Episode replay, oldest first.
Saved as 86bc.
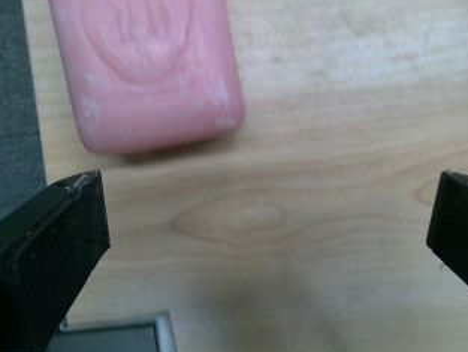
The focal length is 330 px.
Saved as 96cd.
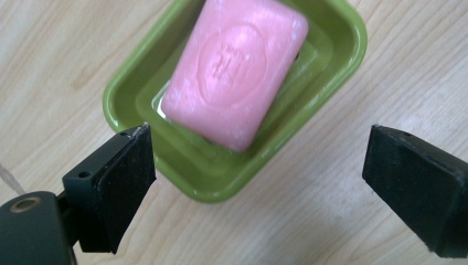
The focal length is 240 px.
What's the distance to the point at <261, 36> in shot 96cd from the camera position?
approximately 11.3 cm

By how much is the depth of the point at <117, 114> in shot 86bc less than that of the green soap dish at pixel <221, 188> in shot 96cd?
3.8 cm

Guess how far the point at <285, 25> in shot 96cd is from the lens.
approximately 11.2 cm

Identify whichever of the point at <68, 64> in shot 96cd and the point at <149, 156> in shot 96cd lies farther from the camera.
the point at <68, 64> in shot 96cd

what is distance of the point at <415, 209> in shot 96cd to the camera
approximately 7.3 cm

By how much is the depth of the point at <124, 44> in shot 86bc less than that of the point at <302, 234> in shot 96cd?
7.7 cm

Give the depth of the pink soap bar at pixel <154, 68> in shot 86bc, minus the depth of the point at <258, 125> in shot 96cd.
-2.7 cm

